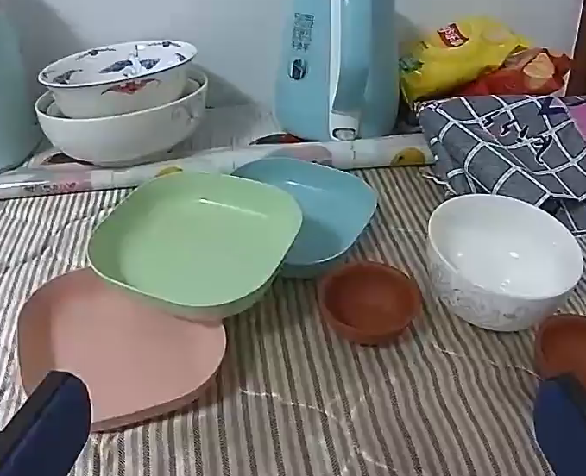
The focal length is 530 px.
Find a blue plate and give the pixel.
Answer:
[313, 209]

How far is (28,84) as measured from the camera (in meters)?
0.621

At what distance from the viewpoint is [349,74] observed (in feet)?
1.585

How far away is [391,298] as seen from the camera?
38.7 cm

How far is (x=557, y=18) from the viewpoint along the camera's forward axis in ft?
2.277

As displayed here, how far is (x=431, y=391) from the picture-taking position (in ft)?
1.107

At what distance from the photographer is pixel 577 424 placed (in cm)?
8.3

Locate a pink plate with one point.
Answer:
(117, 354)

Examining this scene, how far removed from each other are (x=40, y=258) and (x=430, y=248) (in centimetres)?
33.1

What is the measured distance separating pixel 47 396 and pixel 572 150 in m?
0.566

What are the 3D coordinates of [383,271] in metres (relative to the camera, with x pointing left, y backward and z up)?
(-0.067, -0.391, -0.025)

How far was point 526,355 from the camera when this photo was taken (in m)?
0.360

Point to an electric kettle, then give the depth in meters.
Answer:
(340, 49), 0.474 meters

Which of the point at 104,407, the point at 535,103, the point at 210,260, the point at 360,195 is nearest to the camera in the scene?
the point at 104,407

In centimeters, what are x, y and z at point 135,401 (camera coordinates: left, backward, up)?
(10.2, -32.1, -10.5)

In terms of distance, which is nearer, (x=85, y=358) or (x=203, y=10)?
(x=85, y=358)

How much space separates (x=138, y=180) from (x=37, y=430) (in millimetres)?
459

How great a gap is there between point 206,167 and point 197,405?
26.4 centimetres

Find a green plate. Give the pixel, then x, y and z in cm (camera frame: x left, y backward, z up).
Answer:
(192, 241), at (7.7, -40.3, -0.3)

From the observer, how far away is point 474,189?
1.617 feet

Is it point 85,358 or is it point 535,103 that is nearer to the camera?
point 85,358

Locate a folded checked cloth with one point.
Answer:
(546, 153)

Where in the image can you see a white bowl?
(504, 260)
